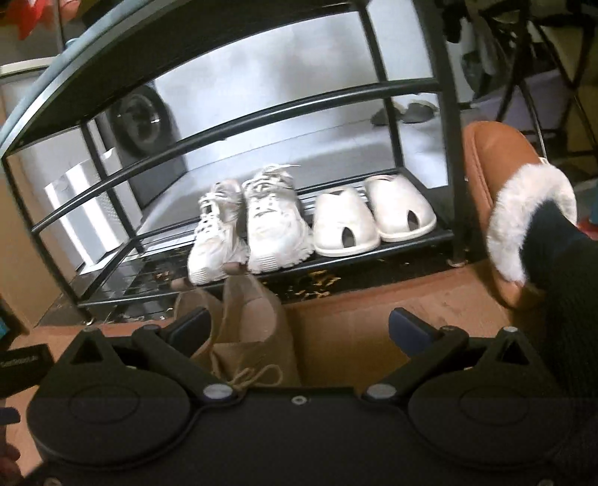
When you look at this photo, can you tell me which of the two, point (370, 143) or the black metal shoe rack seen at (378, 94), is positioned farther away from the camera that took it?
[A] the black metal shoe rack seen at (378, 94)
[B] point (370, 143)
[B] point (370, 143)

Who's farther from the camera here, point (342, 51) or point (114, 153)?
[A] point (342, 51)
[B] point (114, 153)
[A] point (342, 51)

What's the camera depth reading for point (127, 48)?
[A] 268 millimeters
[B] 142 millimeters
[A] 268 millimeters

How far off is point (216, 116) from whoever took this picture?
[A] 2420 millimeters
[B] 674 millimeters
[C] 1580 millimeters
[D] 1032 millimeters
[C] 1580 millimeters

